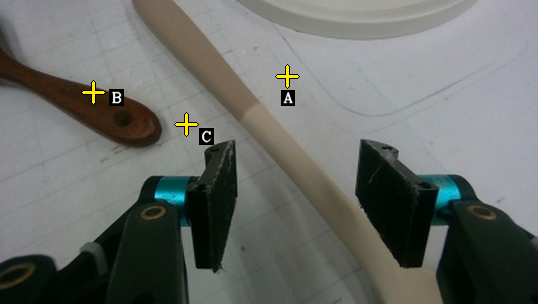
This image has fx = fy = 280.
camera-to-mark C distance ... 0.149 metres
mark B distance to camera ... 0.143 metres
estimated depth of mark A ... 0.158 metres
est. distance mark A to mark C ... 0.062 metres
